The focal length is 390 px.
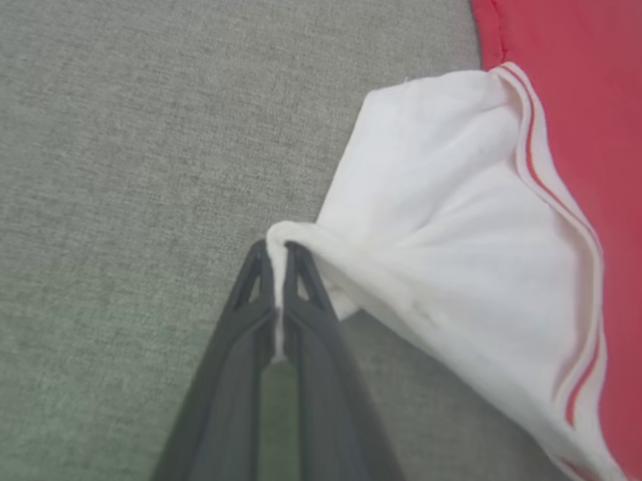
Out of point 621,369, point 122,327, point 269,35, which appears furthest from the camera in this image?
point 269,35

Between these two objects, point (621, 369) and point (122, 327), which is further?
point (621, 369)

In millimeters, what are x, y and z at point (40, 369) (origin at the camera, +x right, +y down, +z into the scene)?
(-74, 34, 96)

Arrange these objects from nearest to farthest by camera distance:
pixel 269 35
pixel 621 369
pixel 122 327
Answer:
1. pixel 122 327
2. pixel 621 369
3. pixel 269 35

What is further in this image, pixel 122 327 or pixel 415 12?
pixel 415 12

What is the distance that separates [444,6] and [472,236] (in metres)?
0.136

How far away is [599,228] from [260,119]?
0.134 metres

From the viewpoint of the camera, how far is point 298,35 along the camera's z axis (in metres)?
0.161

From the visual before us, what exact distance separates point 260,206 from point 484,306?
0.076m

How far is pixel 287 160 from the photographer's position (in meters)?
0.134

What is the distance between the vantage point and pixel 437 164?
0.463 feet

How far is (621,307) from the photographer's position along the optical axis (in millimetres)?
141

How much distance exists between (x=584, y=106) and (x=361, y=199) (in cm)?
13.0

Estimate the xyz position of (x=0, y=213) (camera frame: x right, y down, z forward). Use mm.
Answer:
(-95, -8, 107)

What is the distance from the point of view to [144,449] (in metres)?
0.097

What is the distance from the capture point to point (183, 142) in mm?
128

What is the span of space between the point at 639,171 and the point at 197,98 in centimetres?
18.9

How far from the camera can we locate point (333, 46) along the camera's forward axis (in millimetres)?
163

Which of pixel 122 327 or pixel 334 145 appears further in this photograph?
pixel 334 145

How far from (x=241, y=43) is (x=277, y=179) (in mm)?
66

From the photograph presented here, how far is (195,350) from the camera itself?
0.350 ft

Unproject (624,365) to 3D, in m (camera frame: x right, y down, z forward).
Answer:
(0.100, 0.041, 0.133)

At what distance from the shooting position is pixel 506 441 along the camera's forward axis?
0.392 ft
